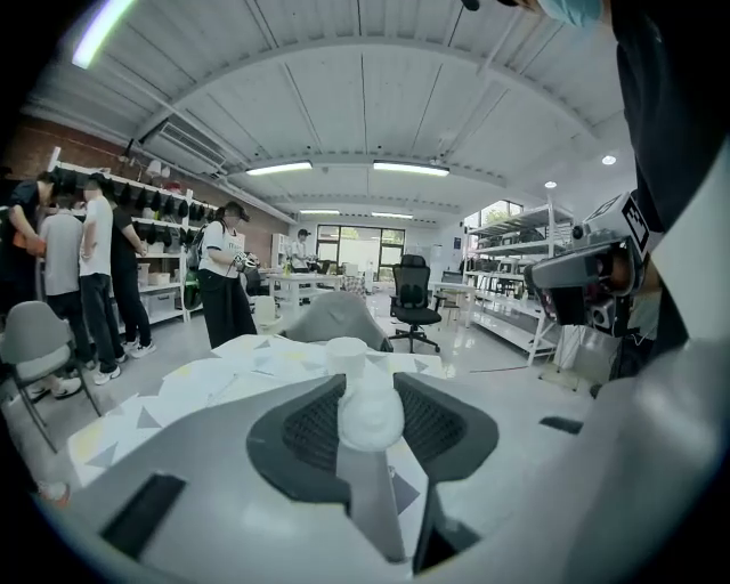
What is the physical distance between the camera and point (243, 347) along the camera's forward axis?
0.483m

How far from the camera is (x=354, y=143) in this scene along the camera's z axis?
2274 millimetres

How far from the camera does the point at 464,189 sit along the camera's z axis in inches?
131.53

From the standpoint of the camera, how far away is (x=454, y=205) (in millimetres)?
4442

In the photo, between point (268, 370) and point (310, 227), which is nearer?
point (268, 370)

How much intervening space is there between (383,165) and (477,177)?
1.822 meters

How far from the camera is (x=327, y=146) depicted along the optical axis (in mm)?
2366

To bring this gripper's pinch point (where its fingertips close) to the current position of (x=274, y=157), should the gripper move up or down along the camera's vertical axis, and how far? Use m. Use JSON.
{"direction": "up", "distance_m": 2.553}

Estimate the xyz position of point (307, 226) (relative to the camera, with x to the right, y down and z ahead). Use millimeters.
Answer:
(-1840, -1970, 4977)

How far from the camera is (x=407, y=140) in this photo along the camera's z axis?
83.10 inches

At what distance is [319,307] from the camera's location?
934 mm

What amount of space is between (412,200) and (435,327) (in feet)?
11.790

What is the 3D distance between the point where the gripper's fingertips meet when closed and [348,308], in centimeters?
85.1

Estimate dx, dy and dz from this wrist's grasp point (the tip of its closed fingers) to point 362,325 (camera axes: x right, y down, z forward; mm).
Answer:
(-35, 136, 796)

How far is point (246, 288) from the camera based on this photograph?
9.192 feet

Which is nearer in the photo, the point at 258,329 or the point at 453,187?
the point at 258,329

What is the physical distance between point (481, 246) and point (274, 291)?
3.667 meters

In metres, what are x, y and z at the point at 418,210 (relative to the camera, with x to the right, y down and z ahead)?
(1.516, -2.385, 4.768)

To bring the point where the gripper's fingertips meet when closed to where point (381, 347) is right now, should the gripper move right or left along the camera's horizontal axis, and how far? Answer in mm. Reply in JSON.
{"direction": "right", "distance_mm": 58}

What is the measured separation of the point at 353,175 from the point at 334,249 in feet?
7.405

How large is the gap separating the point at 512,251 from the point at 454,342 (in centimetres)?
186.7

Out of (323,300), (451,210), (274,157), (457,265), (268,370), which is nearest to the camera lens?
(268,370)

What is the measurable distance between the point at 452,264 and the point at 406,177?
352.8cm

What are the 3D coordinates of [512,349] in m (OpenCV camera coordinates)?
(2.074, 0.850, 1.959)

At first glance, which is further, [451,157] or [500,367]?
[451,157]

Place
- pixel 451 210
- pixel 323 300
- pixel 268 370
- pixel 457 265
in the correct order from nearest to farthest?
pixel 268 370 < pixel 323 300 < pixel 451 210 < pixel 457 265

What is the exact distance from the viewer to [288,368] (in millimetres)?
424
